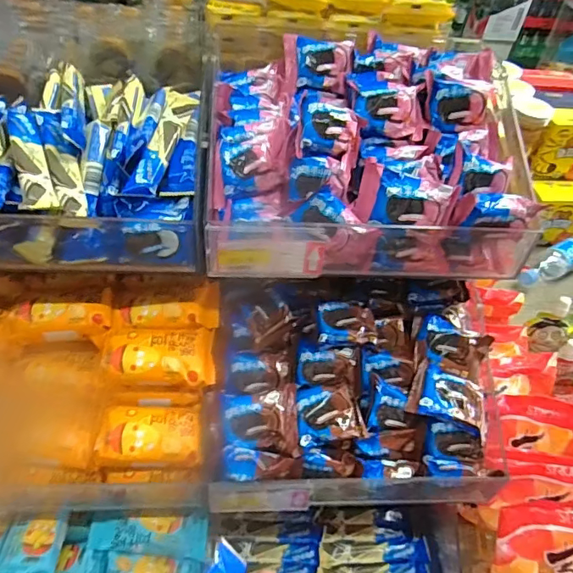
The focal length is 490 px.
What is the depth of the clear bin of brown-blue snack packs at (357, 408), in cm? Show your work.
Opposite edges: (219, 412), (498, 412)
Real size ≈ 29.5 cm
Size in pixels = 498 − 219 = 279 px
Depth = focal length × real size ÷ size in pixels = 490 × 29.5 ÷ 279 = 51.8 cm
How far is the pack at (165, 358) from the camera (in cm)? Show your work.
Opposite edges: (101, 358), (215, 357)
Real size ≈ 10.9 cm
Size in pixels = √((215 − 101)² + (358 − 357)²) = 114 px
Depth = focal length × real size ÷ size in pixels = 490 × 10.9 ÷ 114 = 46.9 cm
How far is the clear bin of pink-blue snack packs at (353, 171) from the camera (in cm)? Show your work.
Opposite edges: (208, 160), (526, 160)
Real size ≈ 33.4 cm
Size in pixels = 526 − 208 = 318 px
Depth = focal length × real size ÷ size in pixels = 490 × 33.4 ÷ 318 = 51.5 cm
